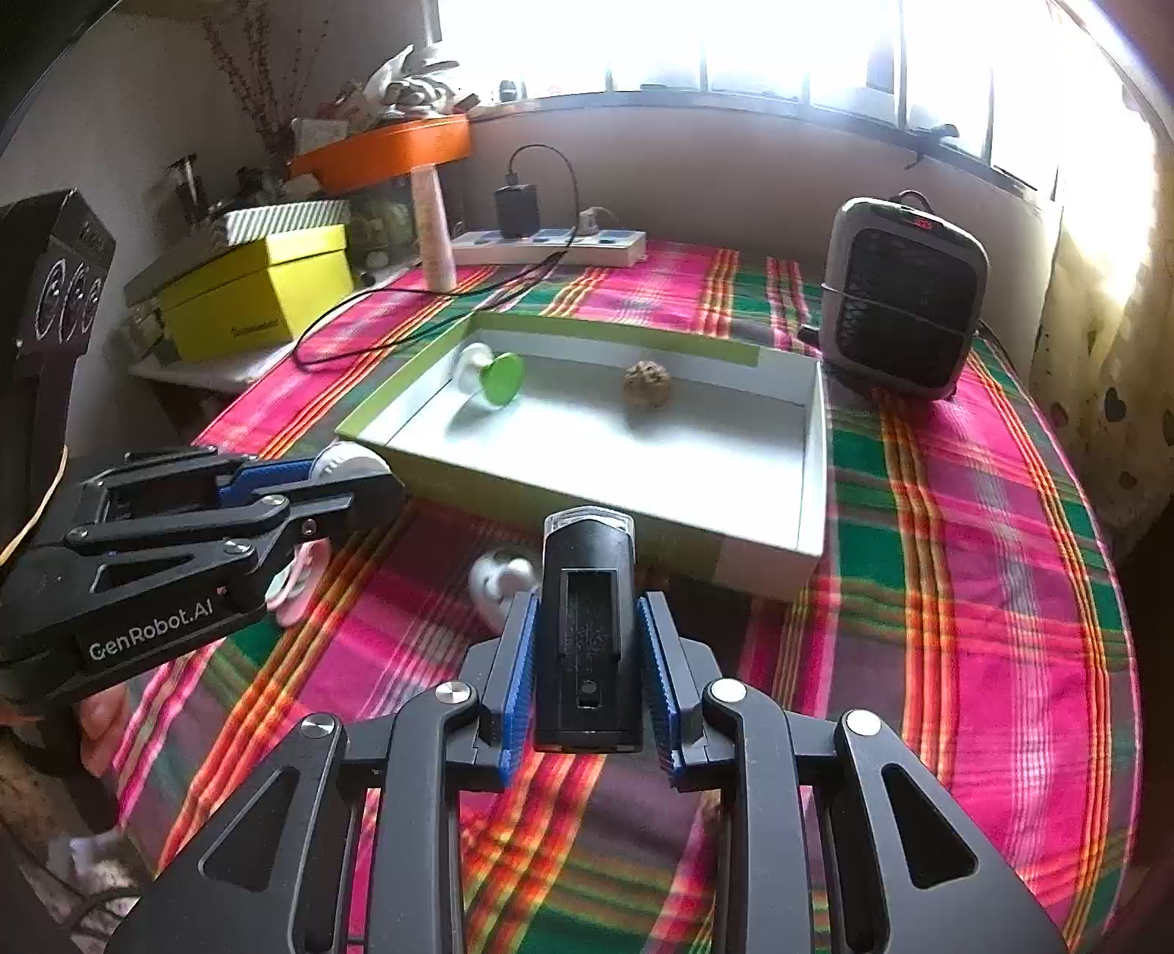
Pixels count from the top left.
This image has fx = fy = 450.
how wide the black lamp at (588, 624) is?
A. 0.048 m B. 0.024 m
B
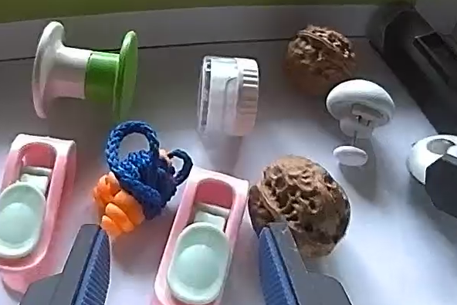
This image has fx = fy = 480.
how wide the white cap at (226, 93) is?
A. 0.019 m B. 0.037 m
A
